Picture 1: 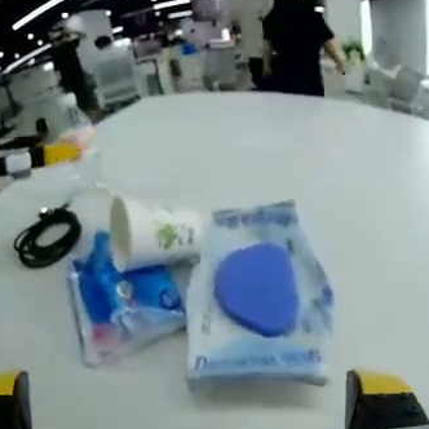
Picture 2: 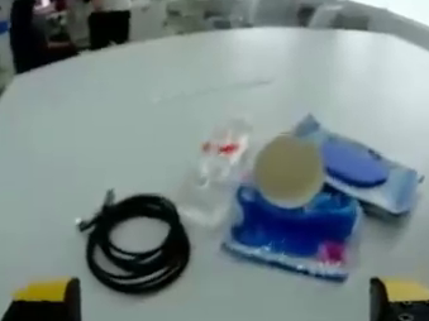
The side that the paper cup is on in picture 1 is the left.
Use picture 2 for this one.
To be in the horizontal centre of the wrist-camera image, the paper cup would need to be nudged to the left.
